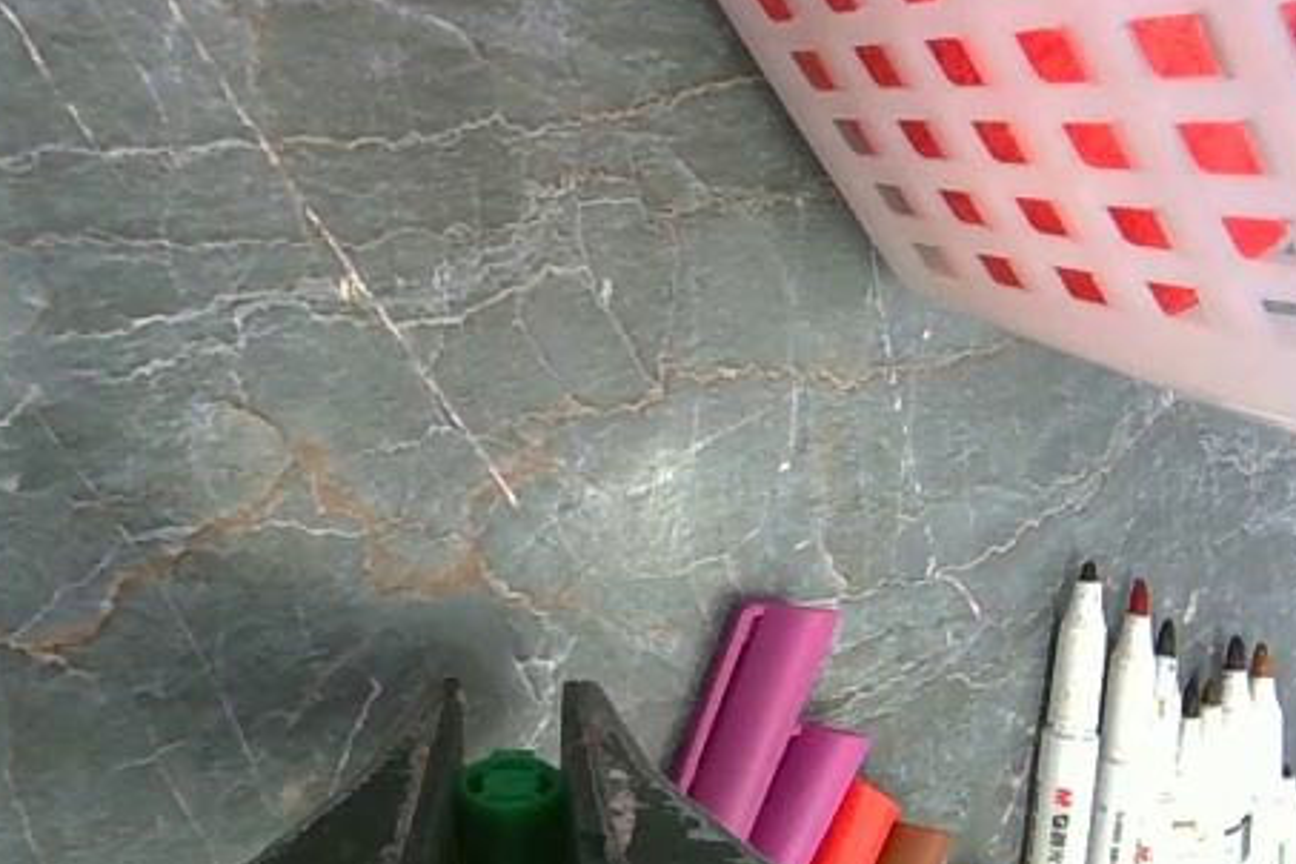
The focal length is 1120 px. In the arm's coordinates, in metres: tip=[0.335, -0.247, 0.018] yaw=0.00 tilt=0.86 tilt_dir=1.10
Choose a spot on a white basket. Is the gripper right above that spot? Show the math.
White basket: at (1245, 278)
Where the gripper would land: (490, 695)
Gap right in the image: about 0.043 m
Gap up in the image: about 0.051 m
Image right, in the arm's axes = (cos(yaw), sin(yaw)) = (cos(0.00), sin(0.00)) = (1.000, 0.000)
Image up, in the arm's axes = (-sin(yaw), cos(yaw)) = (0.000, 1.000)
Move = gap right * image right + gap up * image up = 0.043 * (1.000, 0.000) + 0.051 * (0.000, 1.000) = (0.043, 0.051) m
New position = tip + move = (0.335, -0.247) + (0.043, 0.051) = (0.378, -0.196) m
Length of the move = sqrt(0.043^2 + 0.051^2) = 0.067 m
Lined up (within 0.02 m)? 0.067 >= 0.02, so no
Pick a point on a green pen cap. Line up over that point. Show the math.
Green pen cap: at (507, 793)
Where the gripper would land: (490, 695)
Gap right in the image: about -0.010 m
Gap up in the image: about -0.005 m
Image right, in the arm's axes = (cos(yaw), sin(yaw)) = (cos(0.00), sin(0.00)) = (1.000, 0.000)
Image up, in the arm's axes = (-sin(yaw), cos(yaw)) = (0.000, 1.000)
Move = gap right * image right + gap up * image up = -0.010 * (1.000, 0.000) + (-0.005) * (0.000, 1.000) = (-0.010, -0.005) m
New position = tip + move = (0.335, -0.247) + (-0.010, -0.005) = (0.325, -0.252) m
Length of the move = sqrt((-0.010)^2 + (-0.005)^2) = 0.011 m
Already lined up (within 0.02 m)? 0.011 < 0.02, so yes
